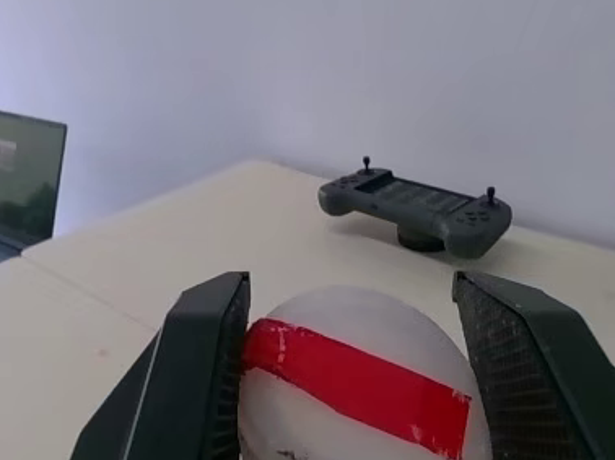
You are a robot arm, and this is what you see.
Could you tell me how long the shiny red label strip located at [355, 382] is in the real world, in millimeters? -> 30 mm.
